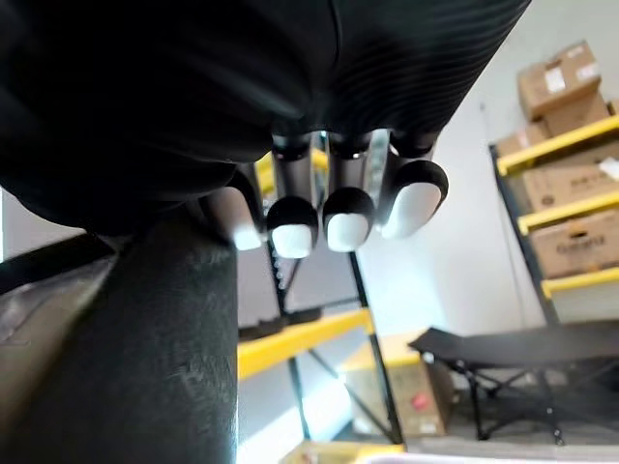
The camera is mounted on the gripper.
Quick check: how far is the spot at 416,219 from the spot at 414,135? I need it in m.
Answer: Approximately 0.031 m.
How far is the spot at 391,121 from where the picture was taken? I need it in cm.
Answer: It's roughly 7.7 cm from the lens.
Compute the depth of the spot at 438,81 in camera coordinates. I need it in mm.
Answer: 67 mm or so.
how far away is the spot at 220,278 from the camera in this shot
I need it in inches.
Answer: The camera is 3.2 in from the spot at 220,278.
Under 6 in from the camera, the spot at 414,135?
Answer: yes
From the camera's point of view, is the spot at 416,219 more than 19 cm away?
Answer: no
